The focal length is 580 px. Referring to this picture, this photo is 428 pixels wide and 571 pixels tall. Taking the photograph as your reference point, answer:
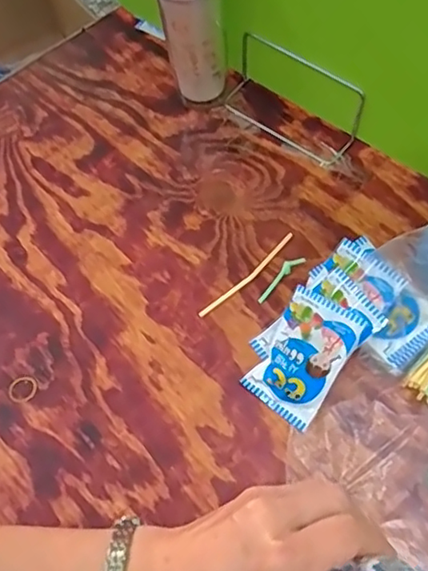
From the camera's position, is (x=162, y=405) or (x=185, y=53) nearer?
(x=162, y=405)

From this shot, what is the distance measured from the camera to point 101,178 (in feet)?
1.995

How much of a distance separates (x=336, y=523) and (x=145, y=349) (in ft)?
0.828

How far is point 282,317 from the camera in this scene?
51.0 centimetres

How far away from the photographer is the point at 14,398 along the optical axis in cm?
51.0

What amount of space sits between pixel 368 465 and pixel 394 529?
1.87 inches

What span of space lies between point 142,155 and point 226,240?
139 millimetres

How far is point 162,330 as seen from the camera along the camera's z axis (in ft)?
1.740

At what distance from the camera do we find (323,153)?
2.017 feet

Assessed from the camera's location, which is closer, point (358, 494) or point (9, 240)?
point (358, 494)

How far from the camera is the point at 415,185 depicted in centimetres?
59.5

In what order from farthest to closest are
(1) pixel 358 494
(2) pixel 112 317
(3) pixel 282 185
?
1. (3) pixel 282 185
2. (2) pixel 112 317
3. (1) pixel 358 494

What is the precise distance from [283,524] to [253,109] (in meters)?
0.473

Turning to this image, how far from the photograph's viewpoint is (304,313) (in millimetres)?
492

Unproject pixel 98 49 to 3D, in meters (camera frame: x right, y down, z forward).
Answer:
(-0.140, -0.285, 0.683)

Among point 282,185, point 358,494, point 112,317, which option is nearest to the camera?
point 358,494

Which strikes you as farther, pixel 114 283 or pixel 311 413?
pixel 114 283

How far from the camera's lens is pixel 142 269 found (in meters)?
0.560

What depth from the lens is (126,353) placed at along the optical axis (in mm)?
524

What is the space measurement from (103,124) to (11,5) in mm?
644

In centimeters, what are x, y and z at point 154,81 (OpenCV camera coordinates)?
(-6.9, -23.7, 65.9)

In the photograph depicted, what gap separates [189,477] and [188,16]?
0.408 meters

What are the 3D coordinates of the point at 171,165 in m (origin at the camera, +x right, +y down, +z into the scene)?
(-0.045, -0.128, 0.612)
